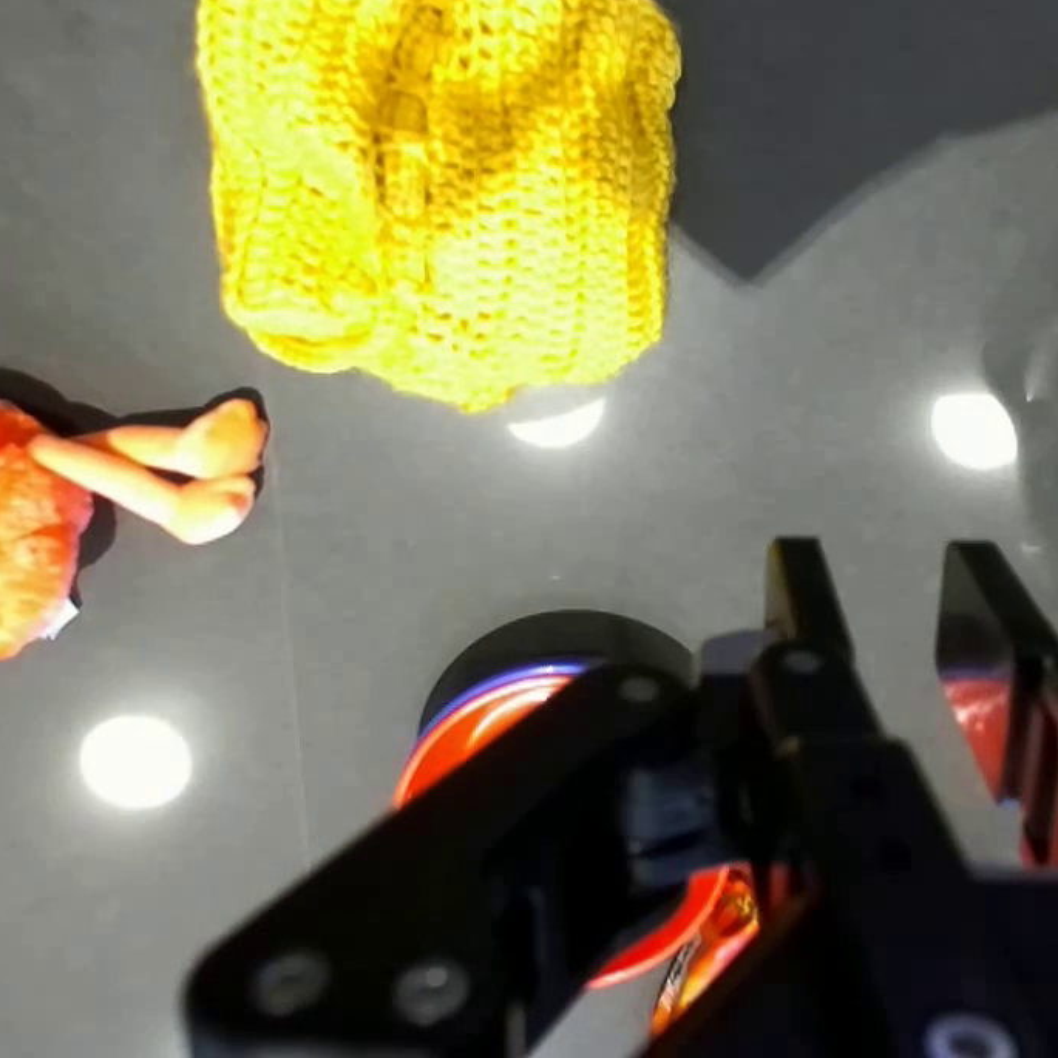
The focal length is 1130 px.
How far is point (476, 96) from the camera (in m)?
0.384
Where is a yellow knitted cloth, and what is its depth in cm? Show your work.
Position in the image: (437, 79)
Opposite edges: (212, 178), (672, 178)
Apparent size = 672 - 212 = 460 px
Physical size ≈ 16.4 cm
Depth = focal length * physical size / apparent size = 1130 * 16.4 / 460 = 40.3 cm
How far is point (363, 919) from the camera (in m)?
0.087
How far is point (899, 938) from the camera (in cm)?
7.8
